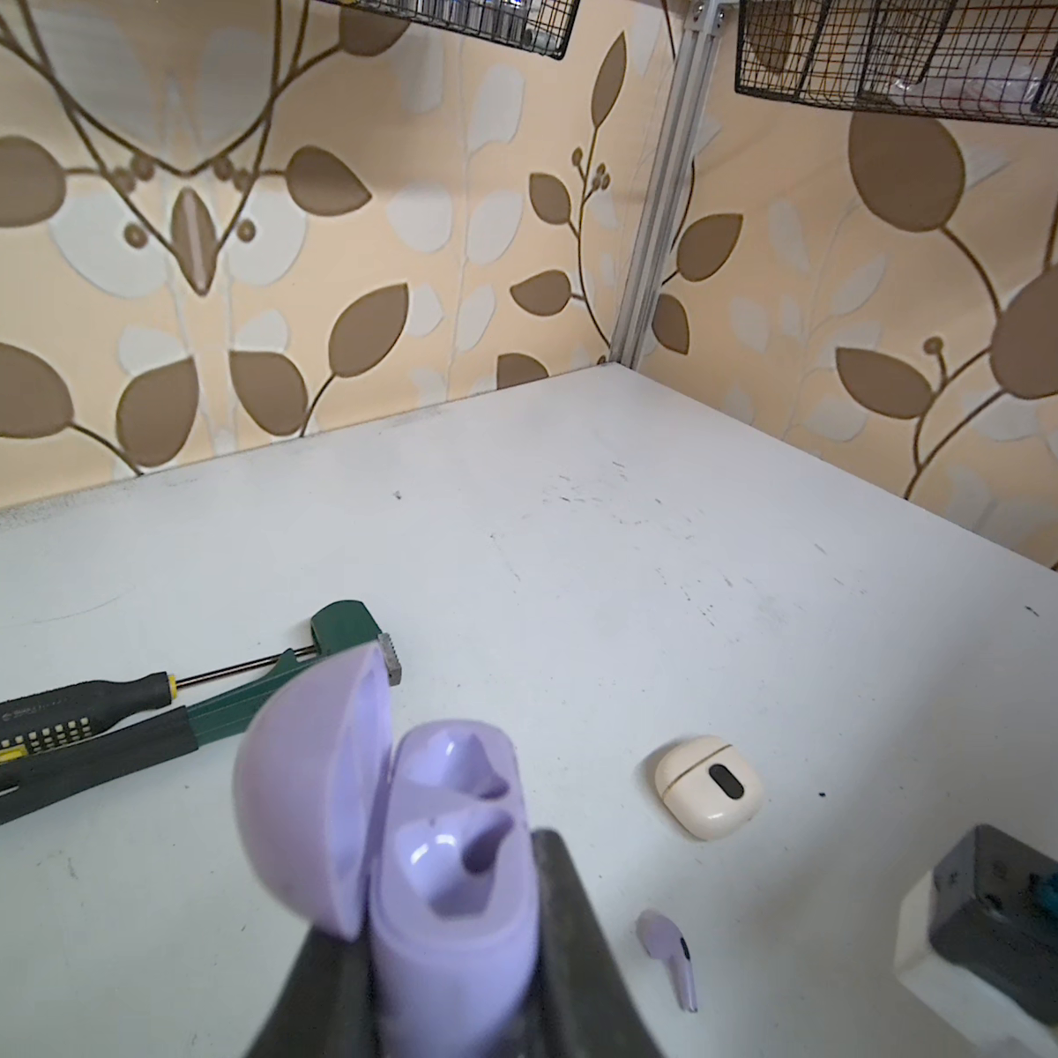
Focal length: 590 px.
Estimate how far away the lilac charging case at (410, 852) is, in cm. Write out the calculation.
Actual size ≈ 3.1 cm
Edge pixels: (312, 922), (518, 775)
Size in pixels = √((518 - 312)² + (922 - 775)²) = 253 px
Distance = focal length × actual size / size in pixels = 590 × 3.1 / 253 = 7.2 cm
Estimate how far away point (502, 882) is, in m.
0.07
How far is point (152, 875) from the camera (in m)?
0.27
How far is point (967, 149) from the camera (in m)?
0.55
